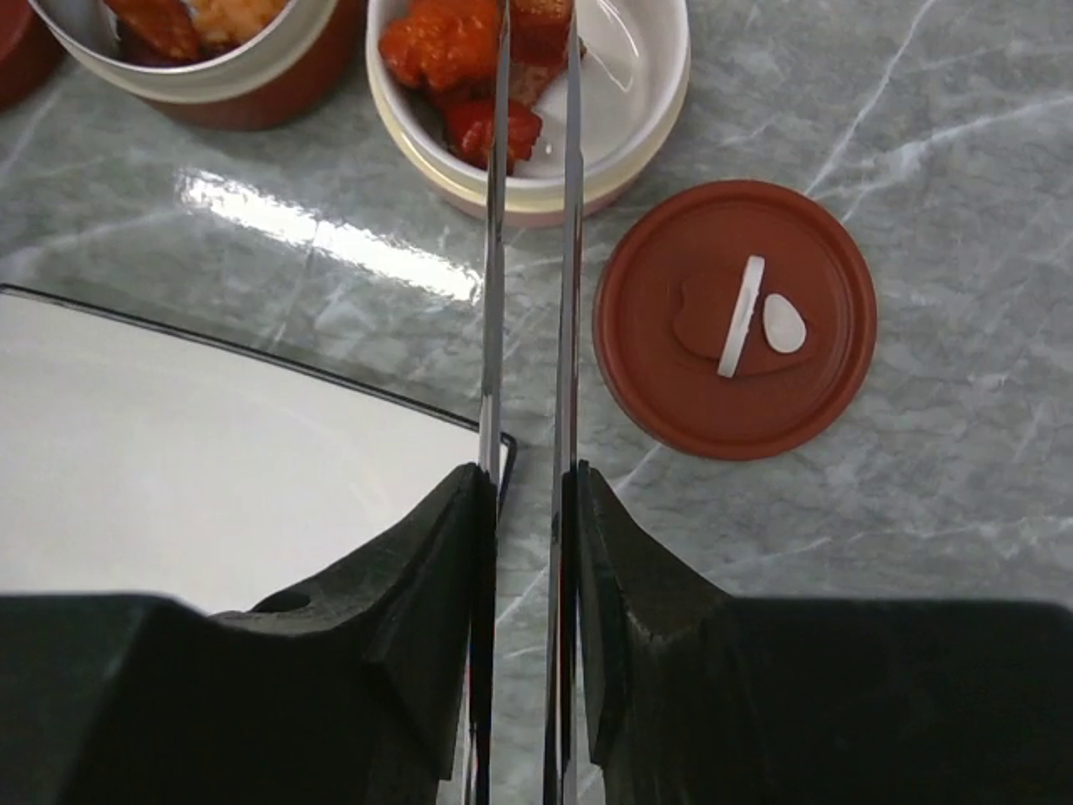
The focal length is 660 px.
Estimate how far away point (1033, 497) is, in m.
0.289
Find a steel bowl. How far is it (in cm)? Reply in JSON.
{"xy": [252, 93], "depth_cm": 24.0}
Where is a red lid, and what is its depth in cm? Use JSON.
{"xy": [805, 319], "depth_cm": 26.6}
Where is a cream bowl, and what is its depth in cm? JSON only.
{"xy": [646, 135], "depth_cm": 22.4}
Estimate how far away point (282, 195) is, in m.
0.279
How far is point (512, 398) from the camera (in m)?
0.284
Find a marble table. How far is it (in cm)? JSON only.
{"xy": [939, 153], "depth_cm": 28.3}
